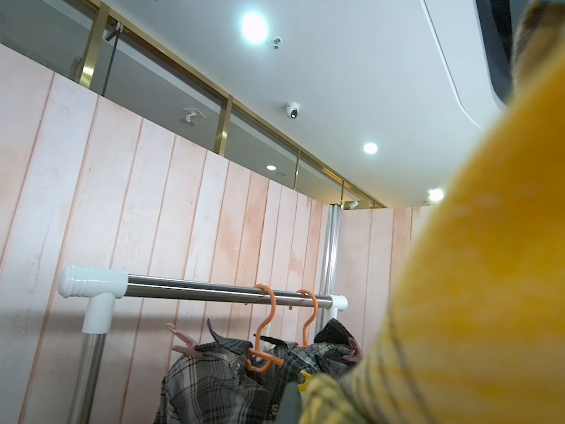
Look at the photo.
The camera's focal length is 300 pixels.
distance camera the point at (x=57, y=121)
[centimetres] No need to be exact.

Around 50 centimetres.

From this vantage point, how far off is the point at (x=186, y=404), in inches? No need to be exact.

It's roughly 19 inches from the lens.

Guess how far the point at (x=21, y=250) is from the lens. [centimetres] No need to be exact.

It's about 46 centimetres away.

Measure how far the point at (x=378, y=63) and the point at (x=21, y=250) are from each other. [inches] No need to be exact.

approx 67 inches

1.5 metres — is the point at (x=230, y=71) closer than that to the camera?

No

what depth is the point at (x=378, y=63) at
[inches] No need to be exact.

About 65 inches.

